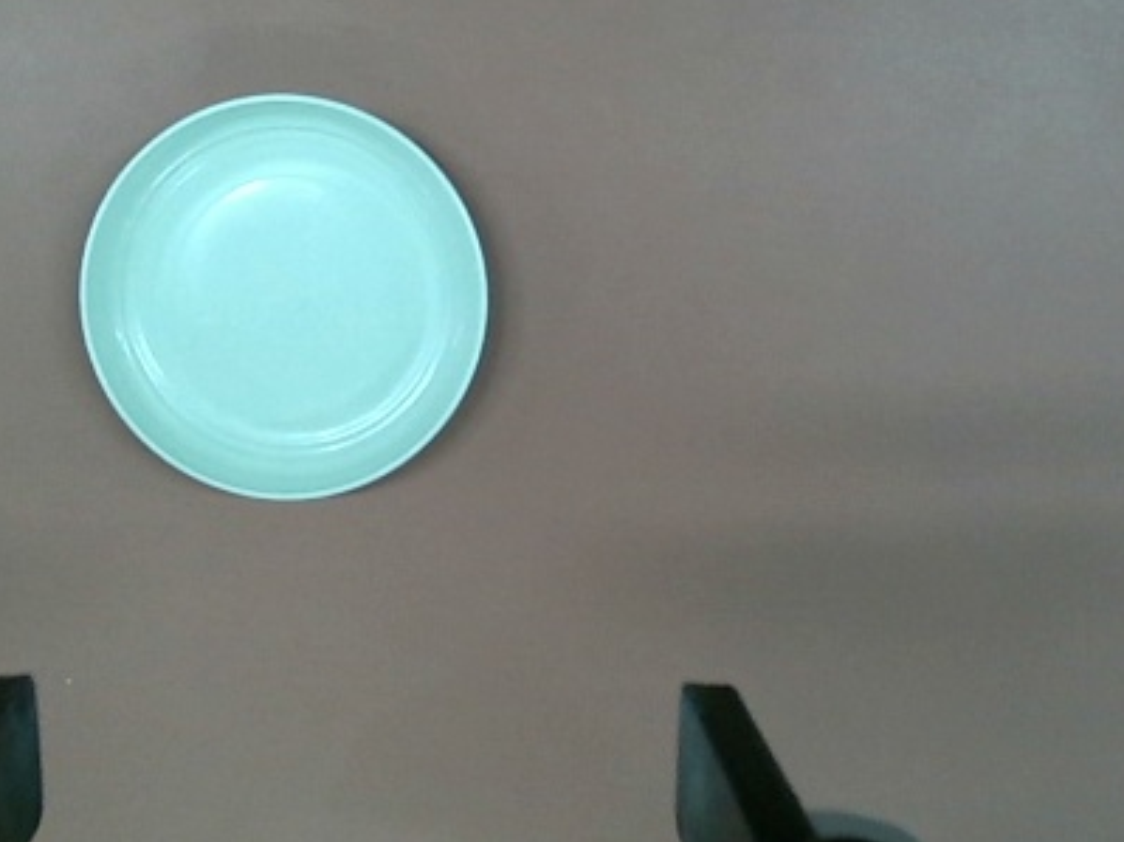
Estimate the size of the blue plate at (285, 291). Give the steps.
Real span ≈ 19.8 cm
Edges: (80, 297), (485, 297)
Span in pixels = 485 - 80 = 405 px
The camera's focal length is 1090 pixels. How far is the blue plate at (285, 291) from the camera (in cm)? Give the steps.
Distance from the camera = focal length * real span / span in pixels = 1090 * 19.8 / 405 = 53.3 cm
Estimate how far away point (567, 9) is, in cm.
53.4
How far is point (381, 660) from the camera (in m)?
0.575
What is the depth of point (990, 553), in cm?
56.1
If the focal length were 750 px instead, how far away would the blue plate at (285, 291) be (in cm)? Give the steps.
Distance from the camera = focal length * real span / span in pixels = 750 * 19.8 / 405 = 36.7 cm
